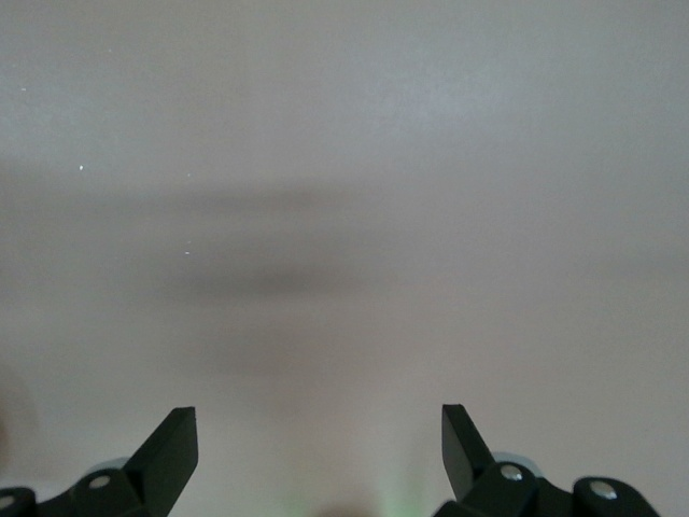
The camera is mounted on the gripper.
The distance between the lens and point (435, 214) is 49.9 cm.
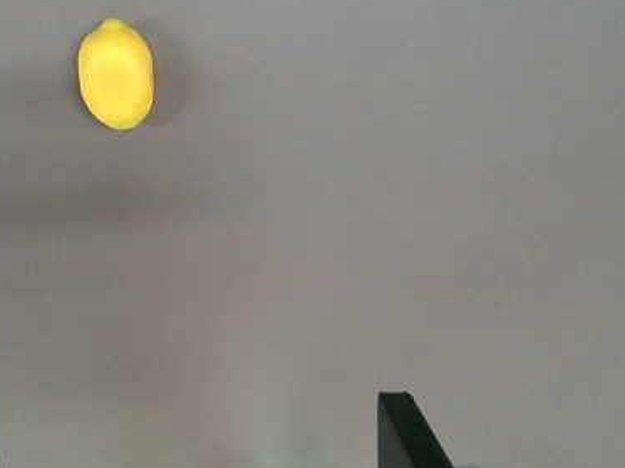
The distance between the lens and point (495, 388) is 71.5 cm.
